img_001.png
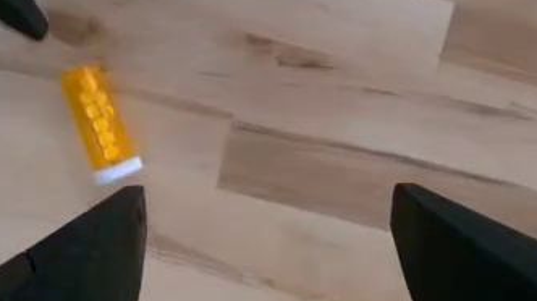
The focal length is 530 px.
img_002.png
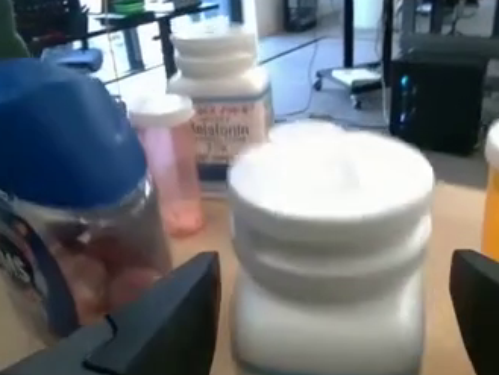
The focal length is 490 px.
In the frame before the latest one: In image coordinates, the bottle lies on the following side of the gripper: left.
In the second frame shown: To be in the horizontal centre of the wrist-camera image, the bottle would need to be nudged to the left.
